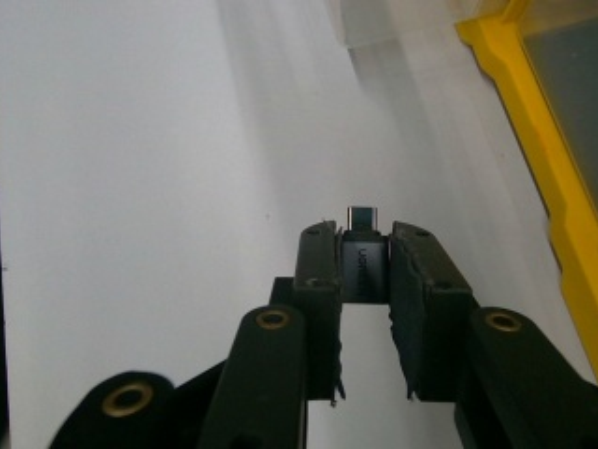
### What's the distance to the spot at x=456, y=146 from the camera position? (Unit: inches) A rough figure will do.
8 inches

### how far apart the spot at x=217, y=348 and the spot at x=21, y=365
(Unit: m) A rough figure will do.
0.09 metres

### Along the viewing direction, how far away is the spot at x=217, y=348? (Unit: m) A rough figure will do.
0.19 metres

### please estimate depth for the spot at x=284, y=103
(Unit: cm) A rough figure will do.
22 centimetres

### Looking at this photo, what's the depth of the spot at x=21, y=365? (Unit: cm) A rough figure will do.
20 centimetres

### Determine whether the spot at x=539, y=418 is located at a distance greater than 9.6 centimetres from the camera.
No

